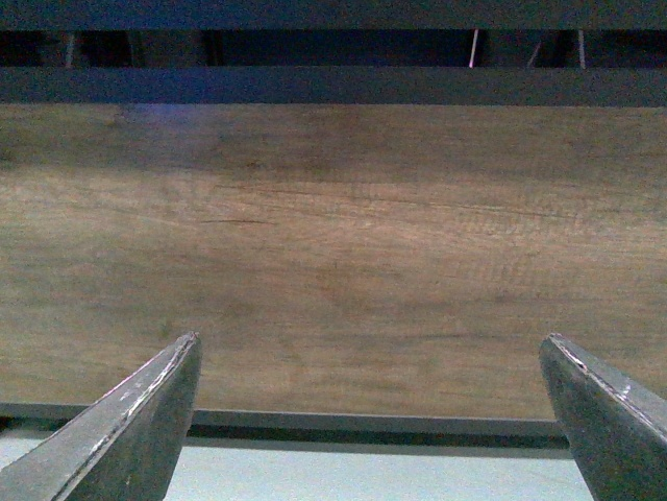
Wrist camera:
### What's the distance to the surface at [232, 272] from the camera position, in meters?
The camera is 0.426m from the surface at [232, 272].

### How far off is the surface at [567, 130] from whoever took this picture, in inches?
I'd estimate 13.6in.

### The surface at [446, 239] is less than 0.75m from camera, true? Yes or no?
yes

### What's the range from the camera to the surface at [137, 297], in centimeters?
About 44.6cm from the camera.

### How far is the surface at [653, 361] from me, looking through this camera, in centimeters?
Looks like 44.9cm.

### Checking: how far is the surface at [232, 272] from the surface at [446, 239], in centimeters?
Around 21.6cm, point to point.

